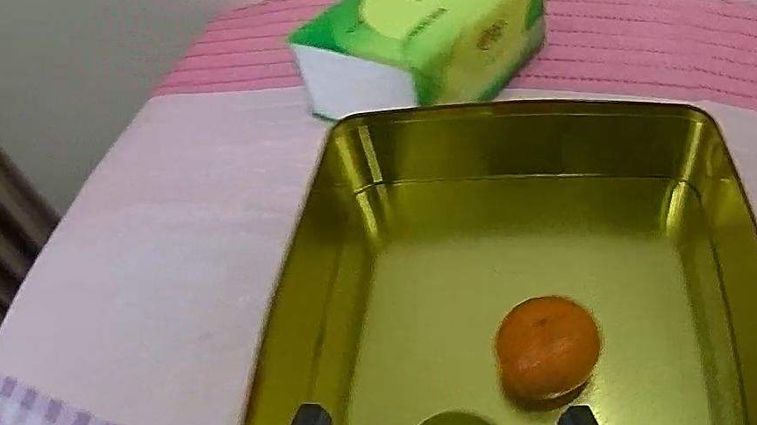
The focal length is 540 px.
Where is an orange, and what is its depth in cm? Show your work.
Location: (546, 342)
Opposite edges: (496, 357), (599, 339)
Span in pixels = √((599 − 496)² + (357 − 339)²) = 105 px
Actual span ≈ 3.7 cm
Distance from the camera = focal length × actual span ÷ span in pixels = 540 × 3.7 ÷ 105 = 19.0 cm
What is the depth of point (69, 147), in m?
0.717
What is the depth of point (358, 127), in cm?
24.2
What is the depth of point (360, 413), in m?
0.210
